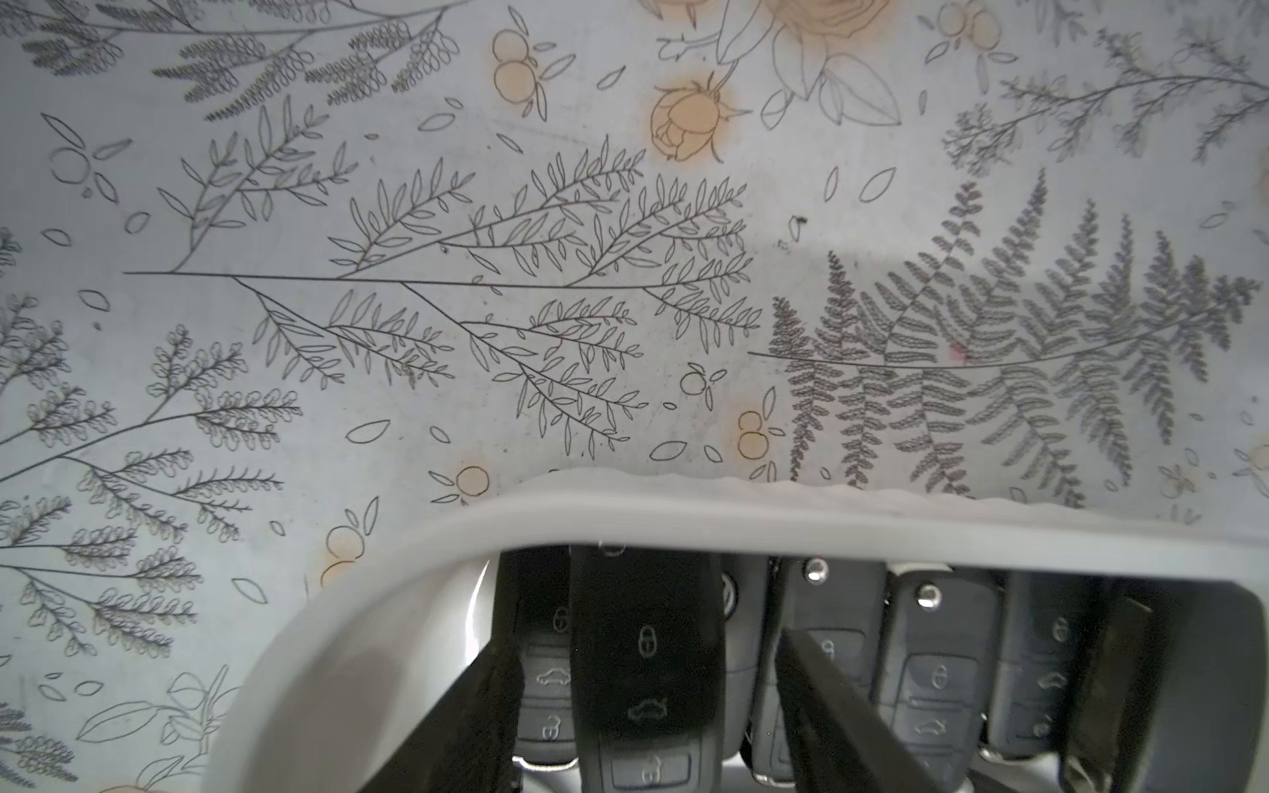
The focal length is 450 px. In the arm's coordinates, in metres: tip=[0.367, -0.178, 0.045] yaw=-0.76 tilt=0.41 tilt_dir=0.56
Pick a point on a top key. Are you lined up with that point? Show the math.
Top key: at (645, 653)
Going straight down, the gripper lands at: (642, 651)
Offset right in the picture ≈ 0.001 m
Offset up in the picture ≈ 0.002 m
Picture right, in the arm's axes = (cos(yaw), sin(yaw)) = (cos(-0.76), sin(-0.76)) = (0.725, -0.689)
Picture up, in the arm's axes = (-sin(yaw), cos(yaw)) = (0.689, 0.725)
Move = offset right × picture right + offset up × picture up = 0.001 × (0.725, -0.689) + 0.002 × (0.689, 0.725) = (0.002, 0.001) m
New position = tip + move = (0.367, -0.178) + (0.002, 0.001) = (0.369, -0.177) m
Distance to move = √(0.002² + 0.001²) = 0.002 m
Lined up (within 0.02 m)? 0.002 < 0.02, so yes
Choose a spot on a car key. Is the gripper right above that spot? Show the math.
Car key: at (645, 610)
Going straight down, the gripper lands at: (642, 651)
Offset right in the picture ≈ 0.000 m
Offset up in the picture ≈ 0.010 m
Picture right, in the arm's axes = (cos(yaw), sin(yaw)) = (cos(-0.76), sin(-0.76)) = (0.725, -0.689)
Picture up, in the arm's axes = (-sin(yaw), cos(yaw)) = (0.689, 0.725)
Move = offset right × picture right + offset up × picture up = 0.000 × (0.725, -0.689) + 0.010 × (0.689, 0.725) = (0.007, 0.007) m
New position = tip + move = (0.367, -0.178) + (0.007, 0.007) = (0.374, -0.171) m
Distance to move = √(0.007² + 0.007²) = 0.010 m
Lined up (within 0.02 m)? 0.010 < 0.02, so yes
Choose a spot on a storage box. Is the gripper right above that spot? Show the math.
Storage box: at (754, 526)
Going straight down, the gripper lands at: (642, 651)
Offset right in the picture ≈ 0.012 m
Offset up in the picture ≈ 0.036 m
Picture right, in the arm's axes = (cos(yaw), sin(yaw)) = (cos(-0.76), sin(-0.76)) = (0.725, -0.689)
Picture up, in the arm's axes = (-sin(yaw), cos(yaw)) = (0.689, 0.725)
Move = offset right × picture right + offset up × picture up = 0.012 × (0.725, -0.689) + 0.036 × (0.689, 0.725) = (0.034, 0.018) m
New position = tip + move = (0.367, -0.178) + (0.034, 0.018) = (0.401, -0.160) m
Distance to move = √(0.034² + 0.018²) = 0.038 m
Lined up (within 0.02 m)? 0.038 ≥ 0.02, so no
